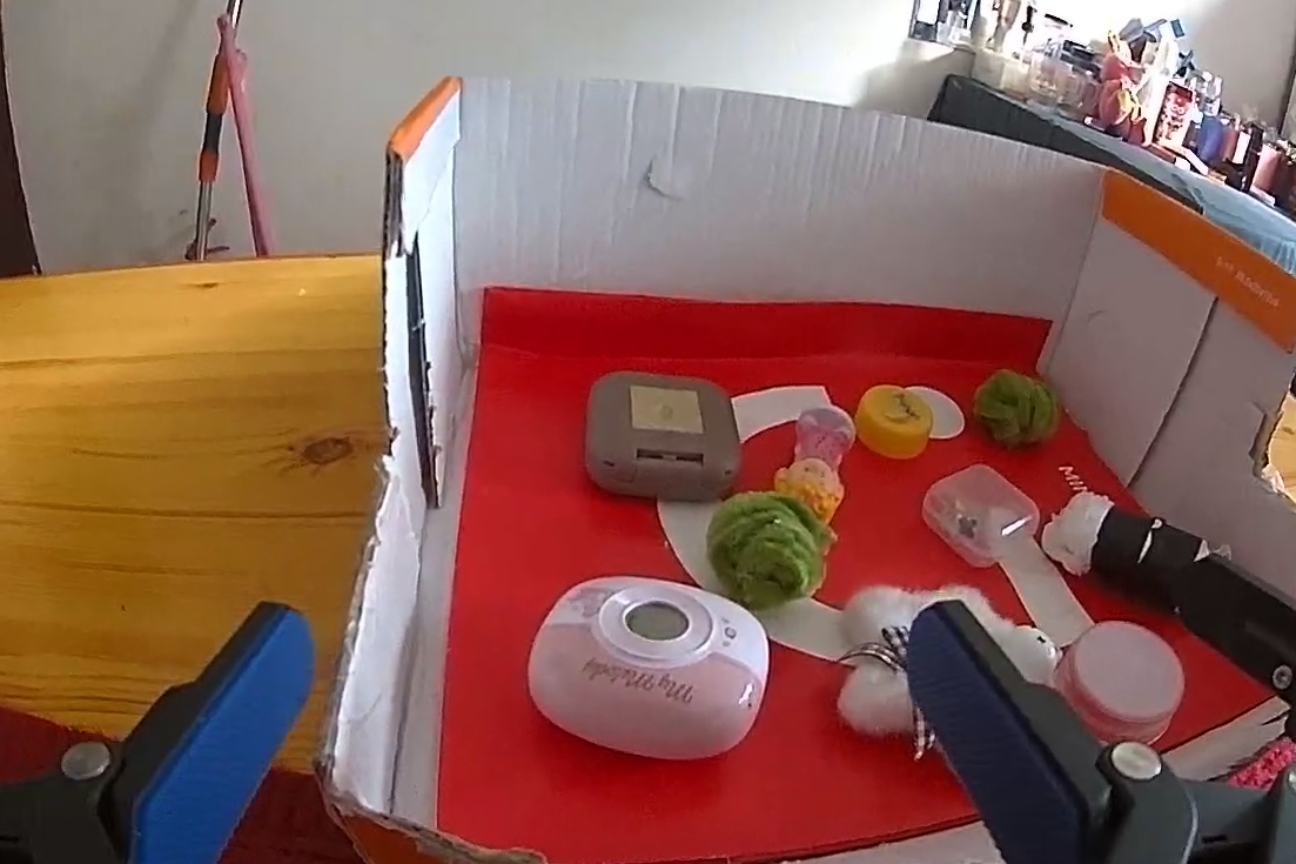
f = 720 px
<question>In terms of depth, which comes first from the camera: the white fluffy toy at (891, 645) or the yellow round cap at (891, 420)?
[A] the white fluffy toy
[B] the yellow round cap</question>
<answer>[A] the white fluffy toy</answer>
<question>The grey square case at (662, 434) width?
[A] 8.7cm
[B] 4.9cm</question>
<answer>[B] 4.9cm</answer>
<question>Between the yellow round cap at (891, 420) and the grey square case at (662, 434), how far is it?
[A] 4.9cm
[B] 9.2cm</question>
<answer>[B] 9.2cm</answer>
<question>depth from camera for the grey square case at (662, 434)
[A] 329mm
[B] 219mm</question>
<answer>[B] 219mm</answer>
